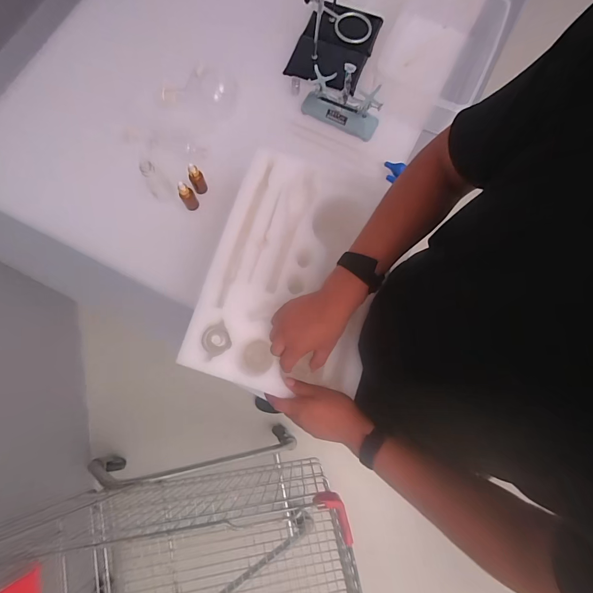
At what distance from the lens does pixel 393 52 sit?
874 mm

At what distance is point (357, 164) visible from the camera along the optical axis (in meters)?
0.841

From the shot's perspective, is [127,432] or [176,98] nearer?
[176,98]

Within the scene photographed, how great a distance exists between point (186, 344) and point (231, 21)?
1.297m

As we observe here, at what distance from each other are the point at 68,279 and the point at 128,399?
0.812 m

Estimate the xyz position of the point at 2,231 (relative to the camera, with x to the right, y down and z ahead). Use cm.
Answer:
(-67.9, -15.1, 75.9)

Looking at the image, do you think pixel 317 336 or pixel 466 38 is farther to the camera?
pixel 466 38

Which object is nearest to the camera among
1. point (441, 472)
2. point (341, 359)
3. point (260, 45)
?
point (441, 472)

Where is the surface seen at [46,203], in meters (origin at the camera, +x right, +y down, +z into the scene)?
(-0.594, -0.220, 0.780)

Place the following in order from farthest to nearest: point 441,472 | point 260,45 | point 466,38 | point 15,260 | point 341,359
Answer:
point 260,45 → point 466,38 → point 15,260 → point 341,359 → point 441,472

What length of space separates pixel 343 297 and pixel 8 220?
2.687ft

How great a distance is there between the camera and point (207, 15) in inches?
46.85

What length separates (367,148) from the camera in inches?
32.71

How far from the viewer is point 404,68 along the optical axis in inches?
34.30

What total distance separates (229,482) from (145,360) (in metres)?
0.785

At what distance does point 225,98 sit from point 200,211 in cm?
26.3

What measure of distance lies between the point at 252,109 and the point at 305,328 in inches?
22.95

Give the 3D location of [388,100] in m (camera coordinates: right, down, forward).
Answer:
(0.213, -0.456, 0.763)

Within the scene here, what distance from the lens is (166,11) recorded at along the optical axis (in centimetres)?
111.3

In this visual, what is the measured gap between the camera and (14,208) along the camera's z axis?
0.764 metres

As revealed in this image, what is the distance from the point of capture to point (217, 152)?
0.774m

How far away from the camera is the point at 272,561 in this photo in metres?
0.898

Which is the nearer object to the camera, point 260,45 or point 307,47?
point 307,47
